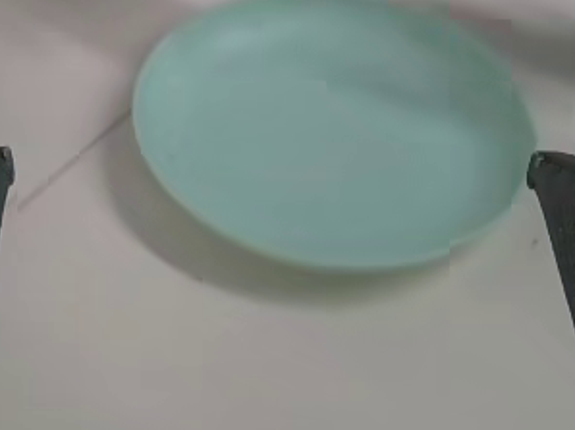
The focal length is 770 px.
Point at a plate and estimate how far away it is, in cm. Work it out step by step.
Pixel: (342, 132)
Opposite edges: (136, 132), (533, 132)
Apparent size = 533 − 136 = 397 px
True size ≈ 18.2 cm
Depth = focal length × true size / apparent size = 770 × 18.2 / 397 = 35.3 cm
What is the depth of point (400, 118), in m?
0.374
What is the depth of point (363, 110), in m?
0.380
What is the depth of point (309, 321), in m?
0.297
